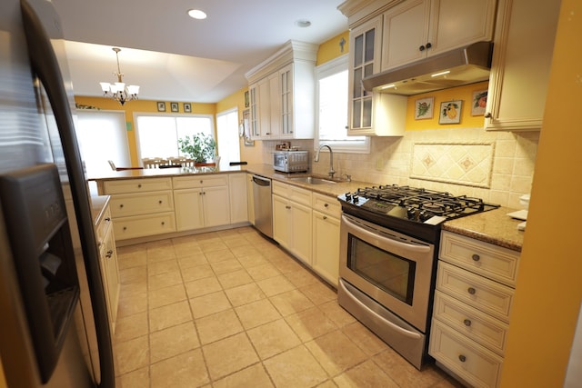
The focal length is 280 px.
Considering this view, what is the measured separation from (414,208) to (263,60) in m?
3.20

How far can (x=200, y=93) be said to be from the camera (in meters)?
6.76

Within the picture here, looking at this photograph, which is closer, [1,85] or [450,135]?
[1,85]

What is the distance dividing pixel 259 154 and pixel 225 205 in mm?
1720

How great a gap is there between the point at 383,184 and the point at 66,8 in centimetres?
312

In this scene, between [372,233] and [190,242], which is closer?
[372,233]

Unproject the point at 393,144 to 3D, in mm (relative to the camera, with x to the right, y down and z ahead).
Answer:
(896, -438, 2457)

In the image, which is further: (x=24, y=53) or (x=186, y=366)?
(x=186, y=366)

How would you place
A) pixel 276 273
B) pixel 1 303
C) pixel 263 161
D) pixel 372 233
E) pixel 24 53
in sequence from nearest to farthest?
pixel 1 303, pixel 24 53, pixel 372 233, pixel 276 273, pixel 263 161

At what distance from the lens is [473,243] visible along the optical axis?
1335 mm

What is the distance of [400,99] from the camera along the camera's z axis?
89.7 inches

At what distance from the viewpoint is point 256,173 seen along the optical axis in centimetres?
378

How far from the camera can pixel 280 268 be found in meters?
2.92

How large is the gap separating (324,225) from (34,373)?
7.23 ft

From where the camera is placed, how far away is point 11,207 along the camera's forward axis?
0.33 m

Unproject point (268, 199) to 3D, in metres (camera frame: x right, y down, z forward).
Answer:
(-0.28, 0.07, 3.50)

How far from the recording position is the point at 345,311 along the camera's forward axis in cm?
220

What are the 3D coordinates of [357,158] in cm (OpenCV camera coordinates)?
(69, -36, 288)

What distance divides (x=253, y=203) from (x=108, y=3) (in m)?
2.59

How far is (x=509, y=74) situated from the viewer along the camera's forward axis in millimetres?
1413

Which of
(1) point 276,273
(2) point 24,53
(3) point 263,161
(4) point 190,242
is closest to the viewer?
(2) point 24,53

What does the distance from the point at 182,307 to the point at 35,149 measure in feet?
7.04

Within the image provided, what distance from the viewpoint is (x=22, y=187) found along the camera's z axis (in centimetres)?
35
